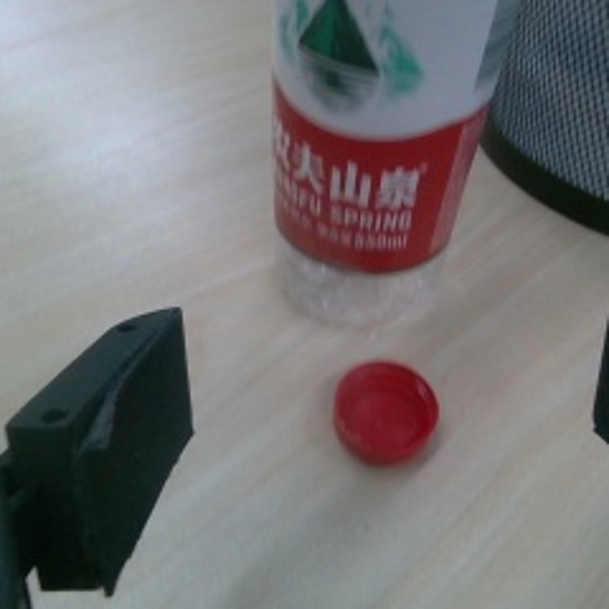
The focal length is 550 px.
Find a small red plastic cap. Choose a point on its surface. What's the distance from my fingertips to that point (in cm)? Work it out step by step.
Where the fingertips would meet: at (387, 341), depth: about 11.4 cm
Small red plastic cap: at (381, 409), depth: about 18.1 cm
Forward = object depth - fingertip depth = 18.1 - 11.4 = 6.7 cm
Right of the fingertips: about 0.4 cm
Down from the fingertips: about 2.7 cm
Straight-line distance = sqrt(forward^2 + right^2 + down^2) = sqrt(6.7^2 + 0.4^2 + 2.7^2) = 7.2 cm
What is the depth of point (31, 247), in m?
0.216
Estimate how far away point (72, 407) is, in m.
0.067
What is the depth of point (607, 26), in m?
0.207
